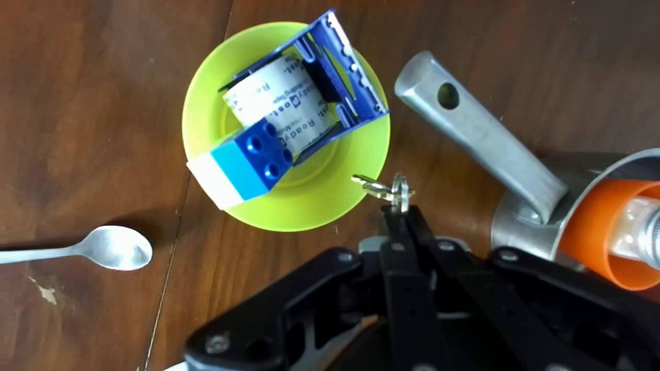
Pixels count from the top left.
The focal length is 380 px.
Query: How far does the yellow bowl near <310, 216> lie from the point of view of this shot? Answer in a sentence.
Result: Relative to the camera, the yellow bowl near <310, 216> sits at a depth of 0.24 m.
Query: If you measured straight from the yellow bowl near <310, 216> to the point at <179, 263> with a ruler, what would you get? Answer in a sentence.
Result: As the crow flies, the yellow bowl near <310, 216> to the point at <179, 263> is 0.10 m.
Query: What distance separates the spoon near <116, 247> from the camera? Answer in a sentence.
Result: Seen from the camera, the spoon near <116, 247> lies at a depth of 0.24 m.
